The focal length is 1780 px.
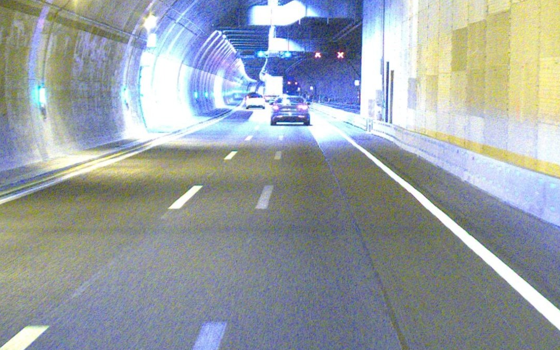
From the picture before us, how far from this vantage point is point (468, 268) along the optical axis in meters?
15.9

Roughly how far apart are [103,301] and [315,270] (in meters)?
2.86

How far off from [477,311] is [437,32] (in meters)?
42.4

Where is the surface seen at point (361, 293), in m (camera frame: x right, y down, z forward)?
(0.63, 0.91, 13.79)

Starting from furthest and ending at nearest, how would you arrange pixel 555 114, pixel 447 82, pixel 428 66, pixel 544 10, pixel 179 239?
pixel 428 66
pixel 447 82
pixel 544 10
pixel 555 114
pixel 179 239

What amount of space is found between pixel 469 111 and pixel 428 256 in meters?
26.2

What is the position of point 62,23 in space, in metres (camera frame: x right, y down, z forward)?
(-4.71, -3.25, 38.69)

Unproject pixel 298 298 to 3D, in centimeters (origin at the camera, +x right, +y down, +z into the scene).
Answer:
(14, 92, 1332)

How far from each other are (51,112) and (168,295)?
82.4ft

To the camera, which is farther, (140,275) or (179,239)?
(179,239)

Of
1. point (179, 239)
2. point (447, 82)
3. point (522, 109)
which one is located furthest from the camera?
point (447, 82)

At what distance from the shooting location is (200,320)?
12.1 meters

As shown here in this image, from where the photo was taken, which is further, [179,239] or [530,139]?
[530,139]

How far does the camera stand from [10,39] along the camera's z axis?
1291 inches

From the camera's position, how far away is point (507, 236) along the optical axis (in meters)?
19.4

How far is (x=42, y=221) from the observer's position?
21.4 meters

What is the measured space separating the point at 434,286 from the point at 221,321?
107 inches

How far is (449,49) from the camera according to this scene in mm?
49794

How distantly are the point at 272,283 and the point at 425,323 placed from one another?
2690 mm

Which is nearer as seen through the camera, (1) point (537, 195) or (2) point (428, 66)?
(1) point (537, 195)

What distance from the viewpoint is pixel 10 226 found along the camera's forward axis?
2016cm

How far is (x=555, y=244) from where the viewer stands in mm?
18510

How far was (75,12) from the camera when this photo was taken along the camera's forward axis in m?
39.8
